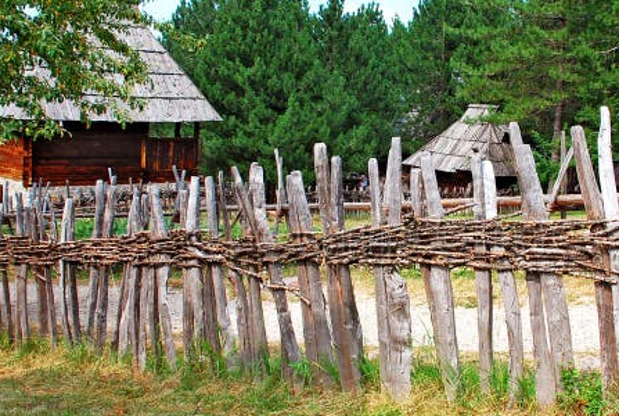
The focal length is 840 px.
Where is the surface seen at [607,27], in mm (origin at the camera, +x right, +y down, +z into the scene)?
(7906, -4816, 21641)

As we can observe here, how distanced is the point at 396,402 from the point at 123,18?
764 centimetres

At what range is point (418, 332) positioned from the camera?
839 cm

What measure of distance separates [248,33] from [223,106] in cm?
257

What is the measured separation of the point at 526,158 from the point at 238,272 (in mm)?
2308

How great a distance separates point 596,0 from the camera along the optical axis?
21.4 meters

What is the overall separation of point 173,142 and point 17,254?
633 inches

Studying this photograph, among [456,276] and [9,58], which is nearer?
[9,58]

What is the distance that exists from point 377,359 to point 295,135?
859 inches

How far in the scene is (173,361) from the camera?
6505mm

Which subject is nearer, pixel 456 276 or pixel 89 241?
pixel 89 241

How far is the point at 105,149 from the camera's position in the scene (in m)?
23.2

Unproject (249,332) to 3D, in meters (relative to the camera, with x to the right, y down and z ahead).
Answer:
(-0.41, 0.87, 5.94)

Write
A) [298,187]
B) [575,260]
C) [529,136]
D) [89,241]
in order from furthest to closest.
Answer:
[529,136]
[89,241]
[298,187]
[575,260]

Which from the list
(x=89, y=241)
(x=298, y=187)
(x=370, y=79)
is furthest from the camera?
(x=370, y=79)

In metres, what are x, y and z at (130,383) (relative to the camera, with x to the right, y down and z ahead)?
(-1.33, 1.32, 6.46)

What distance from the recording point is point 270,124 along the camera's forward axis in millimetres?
27898

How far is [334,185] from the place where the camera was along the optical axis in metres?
5.45

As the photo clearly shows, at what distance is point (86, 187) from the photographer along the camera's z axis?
2141cm

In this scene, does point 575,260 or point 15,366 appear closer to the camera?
point 575,260

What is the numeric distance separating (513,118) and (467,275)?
13.0m

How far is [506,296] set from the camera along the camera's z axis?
15.1ft

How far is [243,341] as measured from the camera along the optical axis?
6.00 meters
